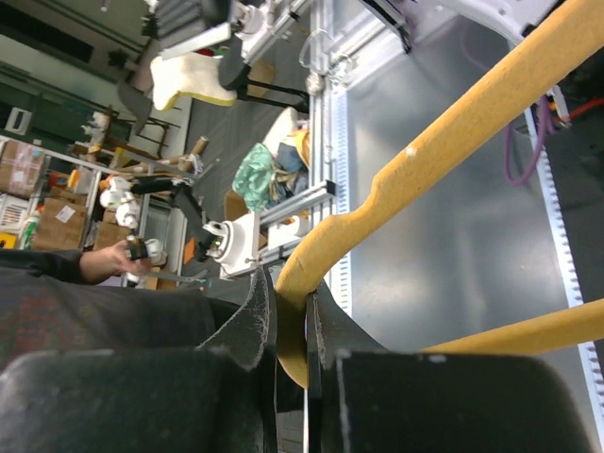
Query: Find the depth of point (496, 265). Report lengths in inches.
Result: 19.5 in
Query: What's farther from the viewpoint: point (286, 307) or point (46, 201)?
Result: Point (46, 201)
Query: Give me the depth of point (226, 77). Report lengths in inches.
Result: 78.8 in
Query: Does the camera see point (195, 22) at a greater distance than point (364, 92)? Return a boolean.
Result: False
